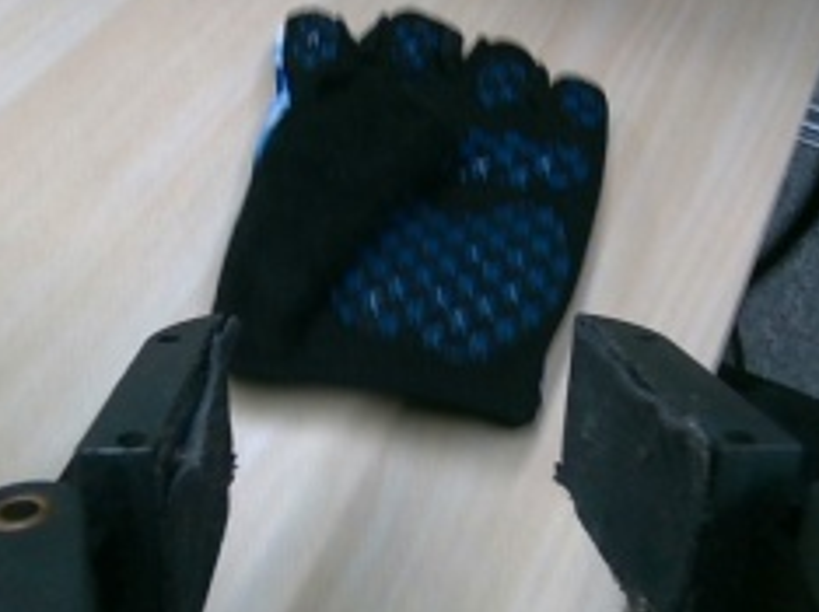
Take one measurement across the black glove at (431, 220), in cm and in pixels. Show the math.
True size ~ 7.8 cm
Edges: (253, 174), (581, 259)
Apparent size = sqrt((581 - 253)**2 + (259 - 174)**2) = 339 px
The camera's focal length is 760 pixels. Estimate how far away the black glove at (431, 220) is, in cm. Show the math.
Distance from the camera = focal length * true size / apparent size = 760 * 7.8 / 339 = 17.5 cm
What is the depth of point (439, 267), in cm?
16.9
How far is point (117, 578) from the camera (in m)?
0.072
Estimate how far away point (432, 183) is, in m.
0.184
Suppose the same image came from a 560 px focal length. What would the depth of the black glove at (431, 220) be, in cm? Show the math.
Distance from the camera = focal length * true size / apparent size = 560 * 7.8 / 339 = 12.9 cm
